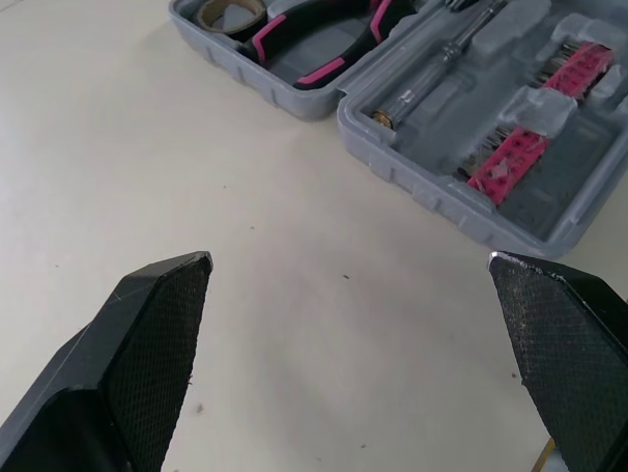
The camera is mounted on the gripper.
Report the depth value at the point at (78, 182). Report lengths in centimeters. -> I'd say 19.5 centimeters.
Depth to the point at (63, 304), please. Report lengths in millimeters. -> I'd say 167 millimeters.
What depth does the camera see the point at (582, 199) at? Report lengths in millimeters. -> Roughly 170 millimeters from the viewpoint.
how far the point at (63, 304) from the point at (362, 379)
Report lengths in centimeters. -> ~12.4 centimeters
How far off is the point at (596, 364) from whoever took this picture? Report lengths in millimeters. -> The point at (596, 364) sits about 65 millimeters away.
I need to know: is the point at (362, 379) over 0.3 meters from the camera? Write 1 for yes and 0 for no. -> 0
